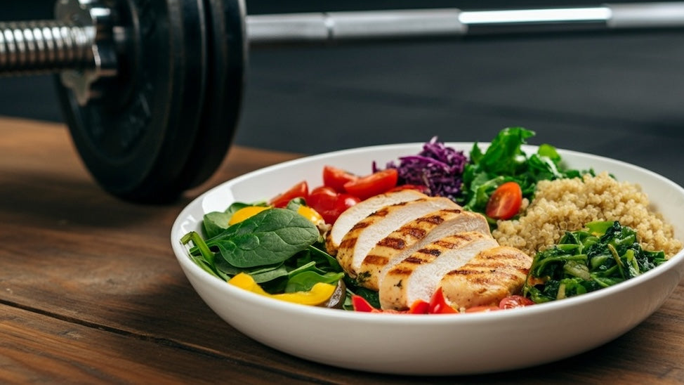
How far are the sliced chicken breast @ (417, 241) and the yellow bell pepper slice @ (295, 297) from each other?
Close to 0.071 m.
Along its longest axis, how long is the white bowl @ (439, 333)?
I'd put the white bowl @ (439, 333) at 0.225 m.
